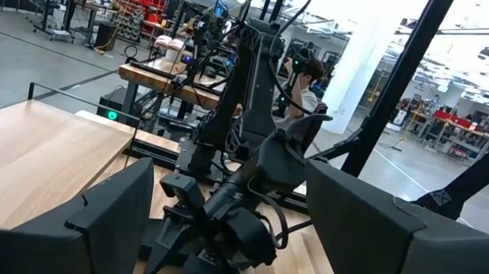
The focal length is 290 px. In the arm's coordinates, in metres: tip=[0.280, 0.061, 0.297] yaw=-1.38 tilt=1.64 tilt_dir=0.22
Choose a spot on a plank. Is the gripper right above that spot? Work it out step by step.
Plank: at (7, 162)
Spot straight below the gripper: below the picture
Gap right in the picture ≈ -0.204 m
Gap up in the picture ≈ 0.209 m
Picture right, in the arm's axes = (cos(yaw), sin(yaw)) = (cos(-1.38), sin(-1.38)) = (0.190, -0.982)
Picture up, in the arm's axes = (-sin(yaw), cos(yaw)) = (0.982, 0.190)
Move = gap right · picture right + gap up · picture up = -0.204 · (0.190, -0.982) + 0.209 · (0.982, 0.190) = (0.166, 0.240) m
Target = tip + move = (0.280, 0.061) + (0.166, 0.240) = (0.446, 0.301) m
Length of the move = √(0.166² + 0.240²) = 0.292 m
Lined up (within 0.02 m)? 0.292 ≥ 0.02, so no
